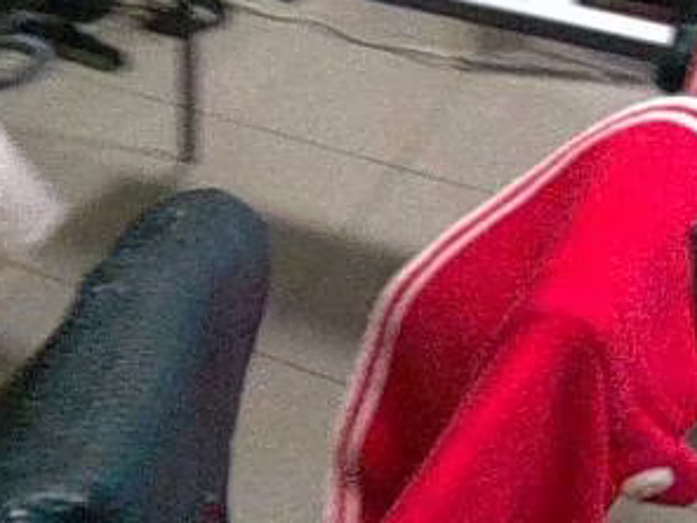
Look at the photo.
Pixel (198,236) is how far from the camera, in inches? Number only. 3.4
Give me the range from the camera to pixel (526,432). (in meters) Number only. 0.157
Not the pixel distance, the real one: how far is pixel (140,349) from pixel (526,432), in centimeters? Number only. 10.0
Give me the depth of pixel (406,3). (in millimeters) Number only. 756
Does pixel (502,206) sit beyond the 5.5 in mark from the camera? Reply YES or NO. YES
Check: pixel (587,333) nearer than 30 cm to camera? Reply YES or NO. YES
